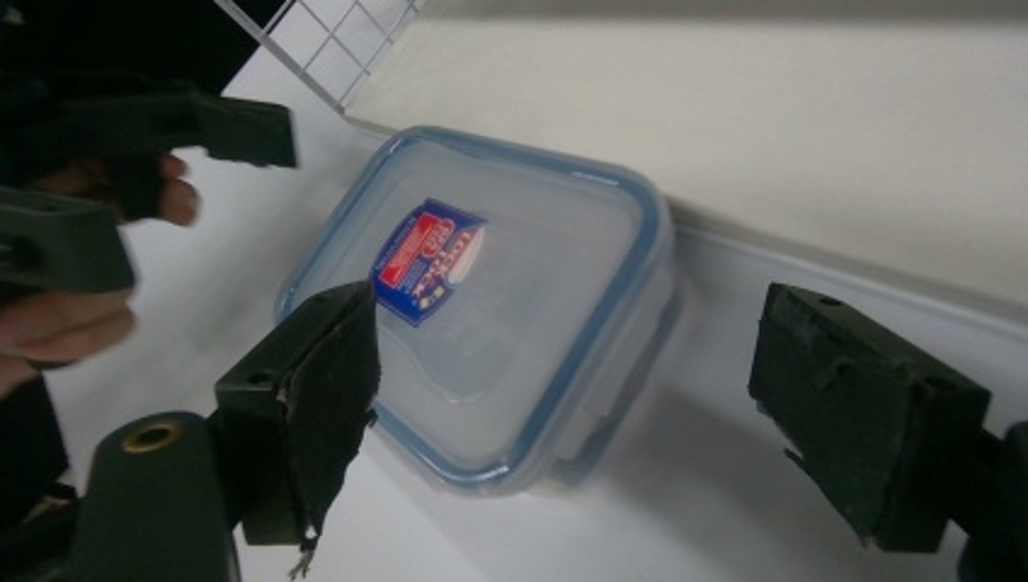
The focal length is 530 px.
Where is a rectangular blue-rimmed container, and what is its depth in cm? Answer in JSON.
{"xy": [505, 236], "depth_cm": 14.6}
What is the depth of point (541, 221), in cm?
14.2
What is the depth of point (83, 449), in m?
0.308
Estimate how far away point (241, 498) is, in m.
0.068
